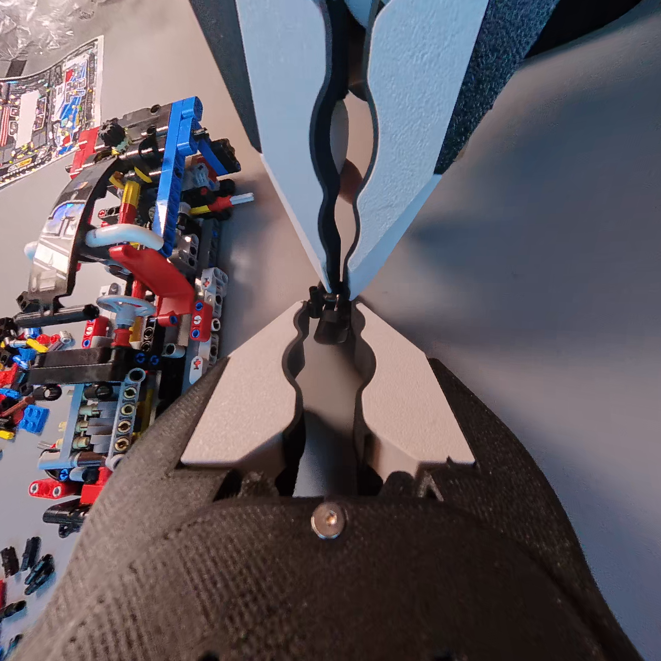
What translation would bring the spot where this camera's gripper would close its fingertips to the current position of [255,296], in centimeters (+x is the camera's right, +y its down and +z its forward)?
(-4.8, -0.7, 2.3)

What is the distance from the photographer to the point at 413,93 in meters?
0.074

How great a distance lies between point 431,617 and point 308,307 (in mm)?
110

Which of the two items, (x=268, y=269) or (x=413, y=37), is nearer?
(x=413, y=37)

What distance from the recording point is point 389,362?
0.307 ft

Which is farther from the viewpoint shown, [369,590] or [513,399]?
[513,399]

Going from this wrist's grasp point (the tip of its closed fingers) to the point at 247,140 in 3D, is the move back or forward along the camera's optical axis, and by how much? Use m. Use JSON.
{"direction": "forward", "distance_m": 0.060}

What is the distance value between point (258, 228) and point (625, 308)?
0.660 feet

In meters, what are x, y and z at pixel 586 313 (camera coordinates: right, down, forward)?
(0.118, -0.008, 0.128)

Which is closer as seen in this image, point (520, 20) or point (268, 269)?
point (520, 20)

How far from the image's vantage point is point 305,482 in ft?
0.460

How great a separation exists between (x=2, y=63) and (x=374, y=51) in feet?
1.933

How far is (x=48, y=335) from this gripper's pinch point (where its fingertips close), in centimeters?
22.5

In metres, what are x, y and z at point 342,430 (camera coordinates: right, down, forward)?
(0.006, 0.051, 0.142)

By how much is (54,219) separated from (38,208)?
0.202 meters

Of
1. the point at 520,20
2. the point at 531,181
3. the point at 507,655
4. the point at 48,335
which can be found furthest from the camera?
the point at 48,335

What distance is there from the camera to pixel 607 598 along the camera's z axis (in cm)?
10.3

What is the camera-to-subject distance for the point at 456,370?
13.6cm

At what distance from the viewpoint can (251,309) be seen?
0.174 m

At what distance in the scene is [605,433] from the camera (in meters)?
0.115

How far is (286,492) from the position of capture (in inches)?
5.54

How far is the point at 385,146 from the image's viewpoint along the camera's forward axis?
83 mm

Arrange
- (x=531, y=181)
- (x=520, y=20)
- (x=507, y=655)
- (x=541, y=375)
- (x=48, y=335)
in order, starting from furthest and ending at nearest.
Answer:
1. (x=48, y=335)
2. (x=531, y=181)
3. (x=541, y=375)
4. (x=520, y=20)
5. (x=507, y=655)

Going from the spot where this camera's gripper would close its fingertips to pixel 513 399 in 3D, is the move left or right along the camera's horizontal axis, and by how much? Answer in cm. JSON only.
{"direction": "right", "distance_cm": 8.4}

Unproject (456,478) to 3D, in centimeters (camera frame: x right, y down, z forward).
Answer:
(2.8, 3.2, 6.1)

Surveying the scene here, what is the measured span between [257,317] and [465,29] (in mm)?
145
